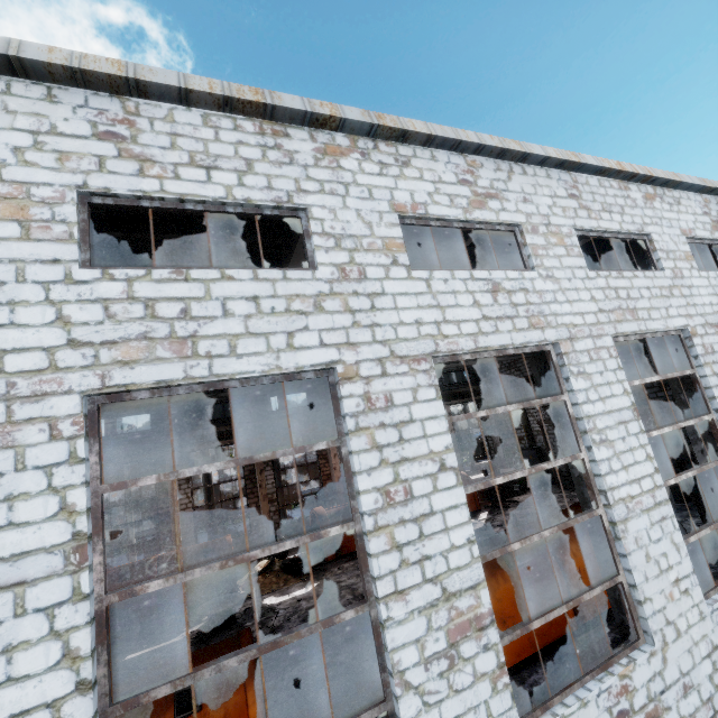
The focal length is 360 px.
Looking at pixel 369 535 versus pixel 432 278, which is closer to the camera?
pixel 369 535

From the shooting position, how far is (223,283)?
4.73 meters

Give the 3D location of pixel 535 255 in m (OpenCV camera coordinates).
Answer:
(3.56, -2.09, 7.24)

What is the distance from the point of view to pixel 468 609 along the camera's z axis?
15.7 feet

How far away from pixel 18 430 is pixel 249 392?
2.61 metres

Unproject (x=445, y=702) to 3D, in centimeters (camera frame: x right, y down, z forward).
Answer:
(106, 419, 437)

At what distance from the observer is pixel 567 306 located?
7176 mm

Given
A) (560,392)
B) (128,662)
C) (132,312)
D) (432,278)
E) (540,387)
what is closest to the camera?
(132,312)

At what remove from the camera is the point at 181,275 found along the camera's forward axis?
456 cm

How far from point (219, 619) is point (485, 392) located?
22200mm

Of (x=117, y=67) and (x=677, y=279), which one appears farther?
(x=677, y=279)

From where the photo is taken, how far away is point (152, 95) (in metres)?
4.98

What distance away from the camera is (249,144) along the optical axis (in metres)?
5.45

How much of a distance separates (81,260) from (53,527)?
115 inches

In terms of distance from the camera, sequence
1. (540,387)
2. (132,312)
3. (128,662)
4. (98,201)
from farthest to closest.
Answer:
(128,662), (540,387), (98,201), (132,312)

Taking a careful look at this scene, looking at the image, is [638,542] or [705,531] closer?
[638,542]

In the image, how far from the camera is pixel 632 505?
6.39 m

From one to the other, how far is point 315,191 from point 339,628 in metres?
12.1

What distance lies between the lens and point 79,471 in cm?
366

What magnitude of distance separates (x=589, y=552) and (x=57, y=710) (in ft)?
35.7

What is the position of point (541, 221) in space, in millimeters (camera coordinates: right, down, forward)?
(3862, -2911, 7605)

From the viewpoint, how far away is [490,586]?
8227mm

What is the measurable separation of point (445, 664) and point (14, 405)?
5.73 m
